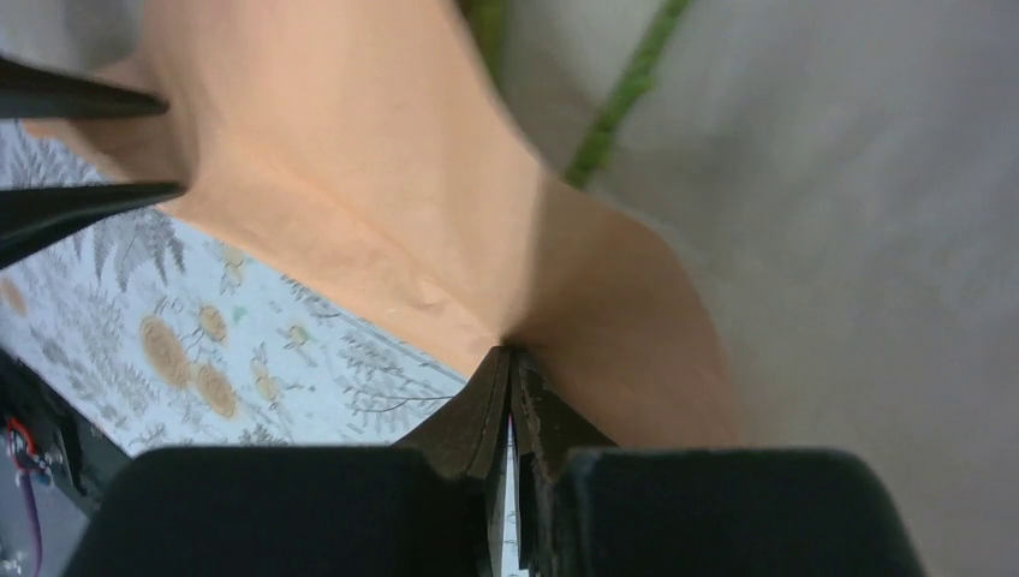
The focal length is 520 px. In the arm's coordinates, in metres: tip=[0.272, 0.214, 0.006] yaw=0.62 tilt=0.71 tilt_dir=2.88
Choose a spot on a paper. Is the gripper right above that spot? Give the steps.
Paper: pixel (345, 147)
Going straight down, the gripper lands at: (517, 353)
Error right in the picture: about -0.053 m
Error up in the picture: about 0.057 m
Picture right, in the arm's axes = (cos(yaw), sin(yaw)) = (cos(0.62), sin(0.62)) = (0.814, 0.581)
Picture up, in the arm's axes = (-sin(yaw), cos(yaw)) = (-0.581, 0.814)
Move = error right * picture right + error up * picture up = -0.053 * (0.814, 0.581) + 0.057 * (-0.581, 0.814) = (-0.076, 0.016) m
Target = tip + move = (0.272, 0.214) + (-0.076, 0.016) = (0.196, 0.230) m
Distance to move = sqrt((-0.076)^2 + 0.016^2) = 0.078 m
Lined up (within 0.02 m)? 0.078 >= 0.02, so no
